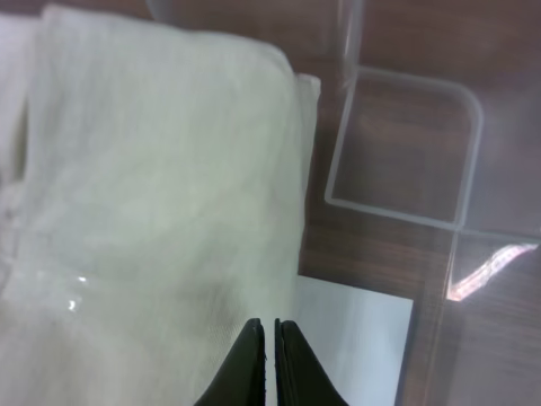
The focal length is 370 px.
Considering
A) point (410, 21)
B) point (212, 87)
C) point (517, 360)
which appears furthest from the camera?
point (410, 21)

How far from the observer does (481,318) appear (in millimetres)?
184

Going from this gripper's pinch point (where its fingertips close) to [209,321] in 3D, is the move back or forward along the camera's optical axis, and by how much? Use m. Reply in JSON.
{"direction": "forward", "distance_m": 0.076}

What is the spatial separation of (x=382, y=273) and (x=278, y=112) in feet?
0.329

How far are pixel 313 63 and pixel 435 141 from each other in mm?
80

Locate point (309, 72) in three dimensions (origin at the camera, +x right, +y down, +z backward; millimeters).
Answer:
(22, -74, -207)

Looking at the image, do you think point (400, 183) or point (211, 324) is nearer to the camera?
point (211, 324)

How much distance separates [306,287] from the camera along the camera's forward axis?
0.192m

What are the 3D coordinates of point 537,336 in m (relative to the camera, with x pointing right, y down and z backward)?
(0.135, 0.068, -0.181)

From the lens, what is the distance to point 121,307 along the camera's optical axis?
176 millimetres

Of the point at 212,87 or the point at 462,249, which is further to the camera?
the point at 462,249

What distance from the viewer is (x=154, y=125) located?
0.160m

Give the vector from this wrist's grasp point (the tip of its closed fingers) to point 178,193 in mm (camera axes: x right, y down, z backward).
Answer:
(-42, -39, -67)

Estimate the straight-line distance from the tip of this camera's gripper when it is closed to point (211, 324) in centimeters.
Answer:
8.4

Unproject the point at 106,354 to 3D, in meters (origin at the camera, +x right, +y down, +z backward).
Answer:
(-0.080, 0.074, -0.178)

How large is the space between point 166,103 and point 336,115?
93 millimetres

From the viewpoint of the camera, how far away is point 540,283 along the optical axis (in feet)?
0.600

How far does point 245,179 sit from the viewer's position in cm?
15.8

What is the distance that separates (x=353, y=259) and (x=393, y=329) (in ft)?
0.134

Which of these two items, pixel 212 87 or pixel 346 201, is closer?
pixel 212 87

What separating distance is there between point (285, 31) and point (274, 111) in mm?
82

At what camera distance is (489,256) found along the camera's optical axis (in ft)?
0.613

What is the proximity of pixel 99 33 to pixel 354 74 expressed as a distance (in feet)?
0.426

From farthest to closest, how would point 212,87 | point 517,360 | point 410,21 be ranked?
1. point 410,21
2. point 517,360
3. point 212,87

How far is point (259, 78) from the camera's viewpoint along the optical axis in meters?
0.157

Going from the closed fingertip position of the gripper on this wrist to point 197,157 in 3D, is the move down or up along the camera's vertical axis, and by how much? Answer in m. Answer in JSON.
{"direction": "up", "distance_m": 0.054}

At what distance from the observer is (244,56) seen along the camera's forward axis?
15.9 cm
